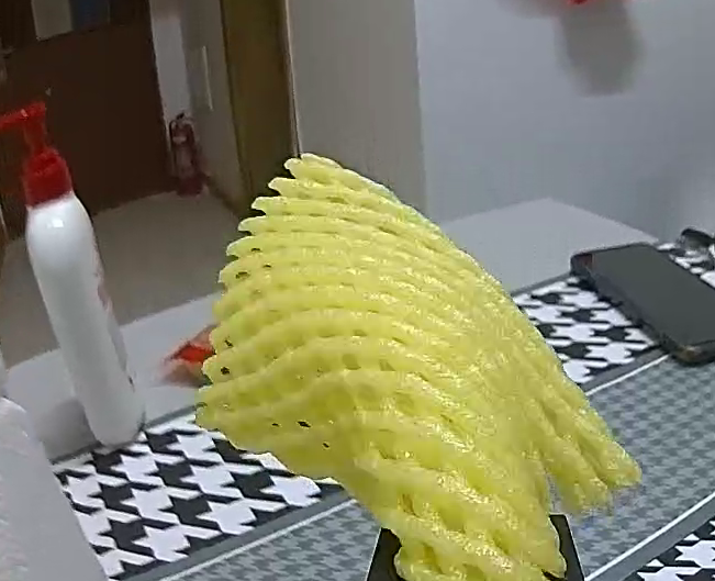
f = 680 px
Camera-to-spot at pixel (x=672, y=79) range?
[A] 8ft
[B] 5ft
[B] 5ft
Which is more close to camera, the spot at pixel (x=306, y=18) or the spot at pixel (x=302, y=191)?
[A] the spot at pixel (x=306, y=18)
[B] the spot at pixel (x=302, y=191)
[B] the spot at pixel (x=302, y=191)
Quick one: depth of the spot at pixel (x=181, y=59)?
[A] 12ft
[B] 20ft
[A] 12ft
The spot at pixel (x=350, y=8): how much farther than the spot at pixel (x=85, y=386)?
[A] 2ft
[B] 4ft
[B] 4ft
Depth of the spot at pixel (x=167, y=246) from the viewer?
[A] 6ft
[B] 10ft
[C] 16ft
[D] 26ft
[B] 10ft
Please determine how far apart the spot at pixel (x=672, y=79) and the spot at pixel (x=85, y=386) are.
[A] 6ft
[B] 13ft
[A] 6ft
In the actual world, the spot at pixel (x=302, y=191) is how far from the spot at pixel (x=167, y=246)?
[A] 16ft
[B] 26ft
[C] 43ft
[D] 10ft
[D] 10ft
